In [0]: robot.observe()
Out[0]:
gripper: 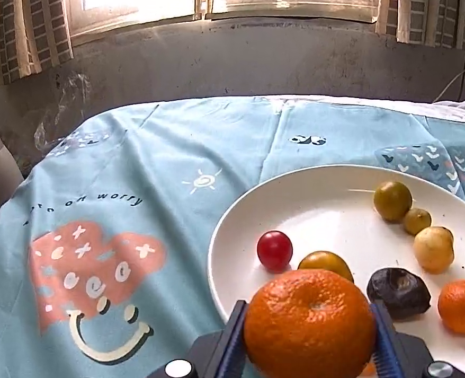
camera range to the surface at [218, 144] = 0.458 meters.
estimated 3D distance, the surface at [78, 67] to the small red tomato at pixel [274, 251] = 1.104 meters.
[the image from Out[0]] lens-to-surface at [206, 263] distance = 0.259 meters.
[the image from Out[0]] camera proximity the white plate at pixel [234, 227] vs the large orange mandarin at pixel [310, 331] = The large orange mandarin.
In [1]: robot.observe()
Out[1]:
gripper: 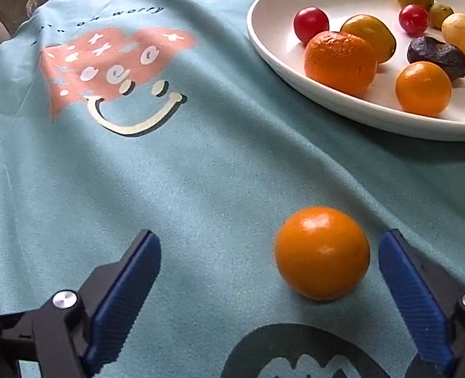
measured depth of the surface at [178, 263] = 0.153 meters.
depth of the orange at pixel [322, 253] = 0.117 meters.
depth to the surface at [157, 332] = 0.134 meters.
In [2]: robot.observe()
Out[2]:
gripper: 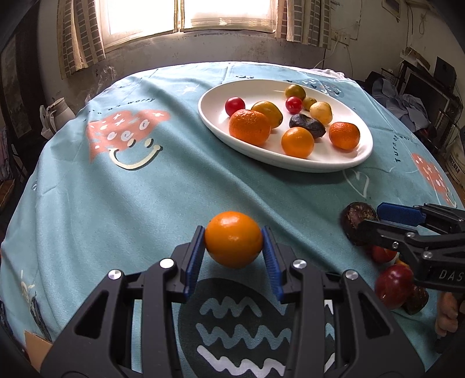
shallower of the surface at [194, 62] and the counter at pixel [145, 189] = The counter at pixel [145, 189].
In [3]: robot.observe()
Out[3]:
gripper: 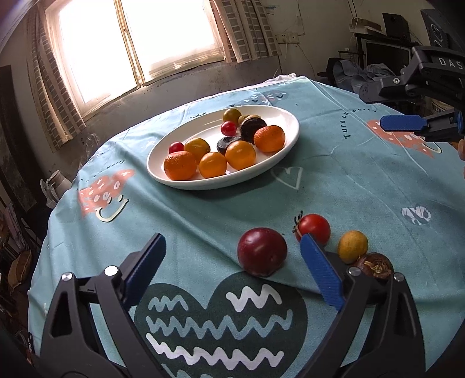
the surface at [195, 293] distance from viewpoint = 0.131 meters.
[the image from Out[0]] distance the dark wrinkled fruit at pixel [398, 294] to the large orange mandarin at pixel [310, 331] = 0.147 meters.
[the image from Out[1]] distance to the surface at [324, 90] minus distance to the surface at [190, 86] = -0.060 meters.
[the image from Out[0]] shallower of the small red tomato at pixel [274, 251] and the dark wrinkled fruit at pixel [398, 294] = The dark wrinkled fruit.
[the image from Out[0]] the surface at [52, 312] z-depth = 0.233 meters.
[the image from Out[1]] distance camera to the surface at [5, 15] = 0.965 meters.
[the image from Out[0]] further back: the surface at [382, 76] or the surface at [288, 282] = The surface at [382, 76].
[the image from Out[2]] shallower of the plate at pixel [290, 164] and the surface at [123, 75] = The plate at pixel [290, 164].
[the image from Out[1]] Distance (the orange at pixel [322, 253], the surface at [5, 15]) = 1.447 meters.
